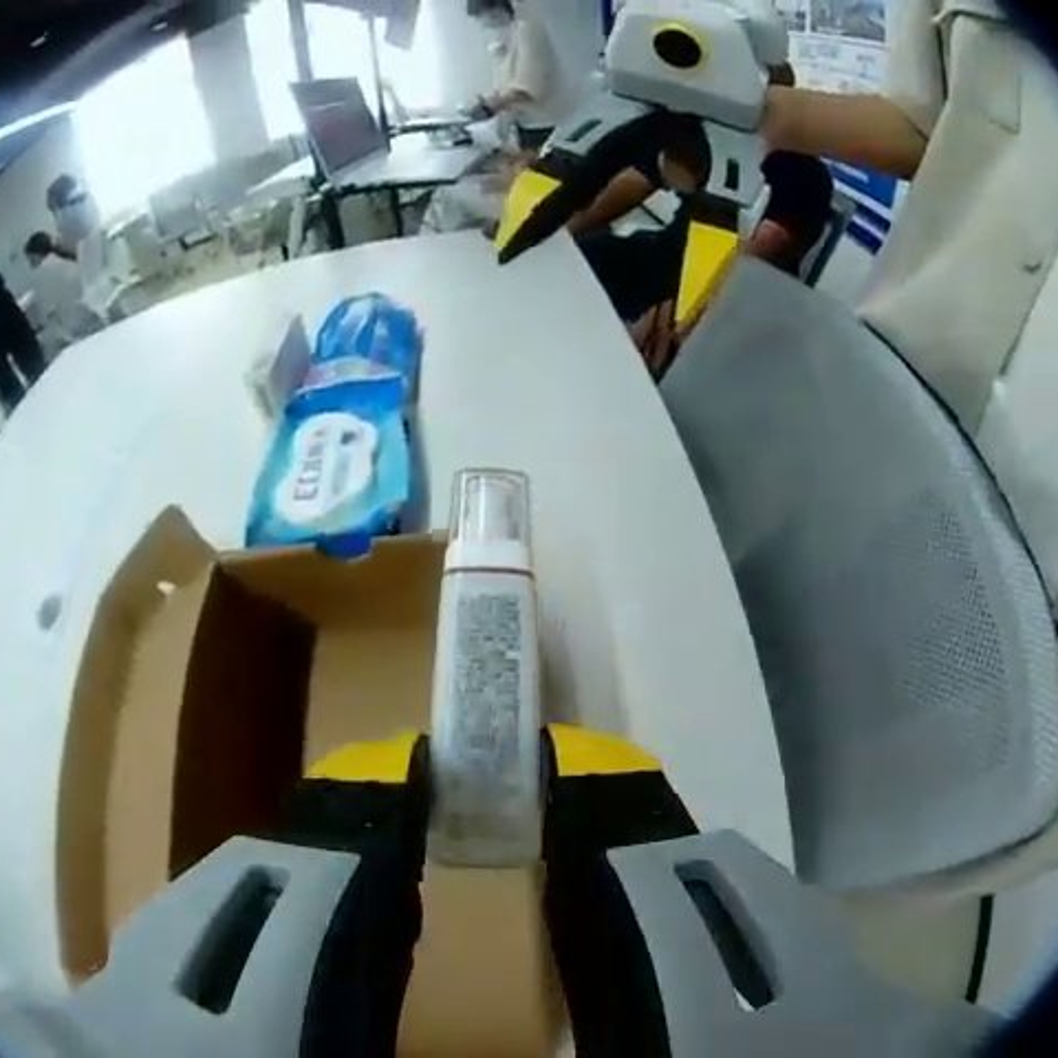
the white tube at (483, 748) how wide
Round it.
3 cm
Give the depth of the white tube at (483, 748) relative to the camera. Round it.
10 cm
